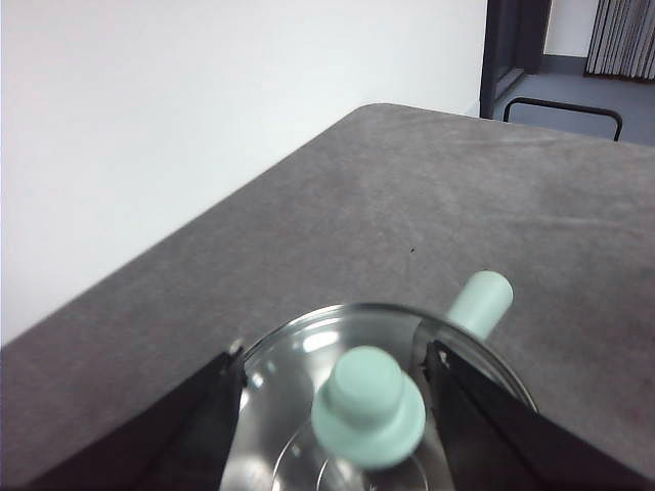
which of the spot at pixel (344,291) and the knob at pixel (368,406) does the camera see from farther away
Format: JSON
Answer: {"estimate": "spot at pixel (344,291)"}
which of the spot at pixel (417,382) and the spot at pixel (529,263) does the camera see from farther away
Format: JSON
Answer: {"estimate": "spot at pixel (529,263)"}
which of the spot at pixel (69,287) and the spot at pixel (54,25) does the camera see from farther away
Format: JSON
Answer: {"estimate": "spot at pixel (69,287)"}
